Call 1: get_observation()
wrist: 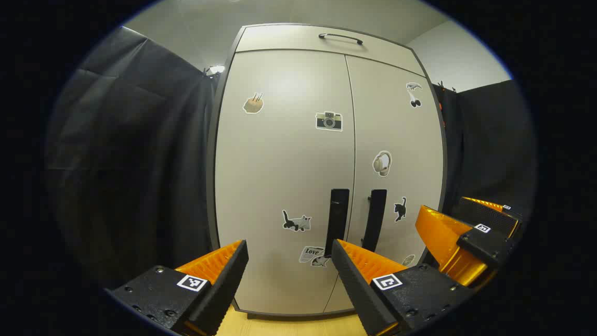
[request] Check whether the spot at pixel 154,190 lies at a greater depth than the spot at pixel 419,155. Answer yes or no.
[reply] Yes.
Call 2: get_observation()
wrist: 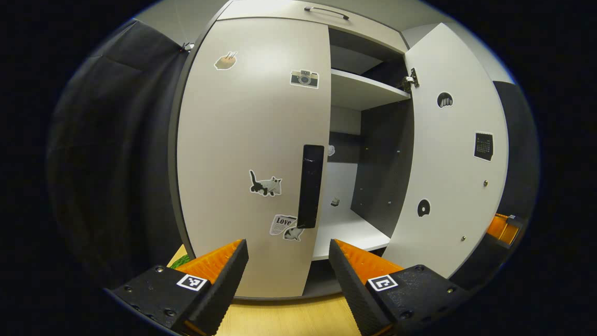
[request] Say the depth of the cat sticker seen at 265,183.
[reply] 9.7 in.
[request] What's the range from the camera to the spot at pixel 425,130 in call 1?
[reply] 11.2 in.
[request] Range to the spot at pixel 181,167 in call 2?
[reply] 8.3 in.
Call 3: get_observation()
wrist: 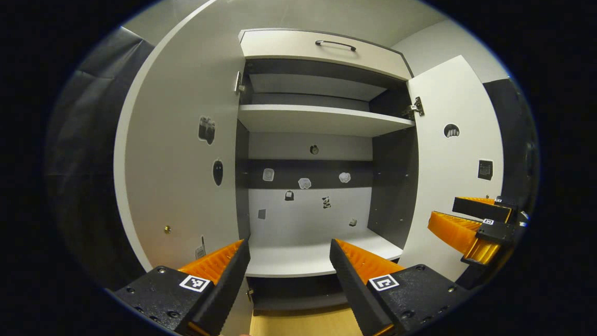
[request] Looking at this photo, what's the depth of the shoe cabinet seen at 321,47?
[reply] 12.1 in.
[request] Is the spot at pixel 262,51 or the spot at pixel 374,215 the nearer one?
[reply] The spot at pixel 262,51.
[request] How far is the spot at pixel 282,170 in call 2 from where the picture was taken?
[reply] 9.8 in.
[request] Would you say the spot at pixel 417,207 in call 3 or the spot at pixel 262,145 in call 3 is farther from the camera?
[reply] The spot at pixel 262,145 in call 3.
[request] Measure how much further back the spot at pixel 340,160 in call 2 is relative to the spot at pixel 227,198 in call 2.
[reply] 13.5 in.
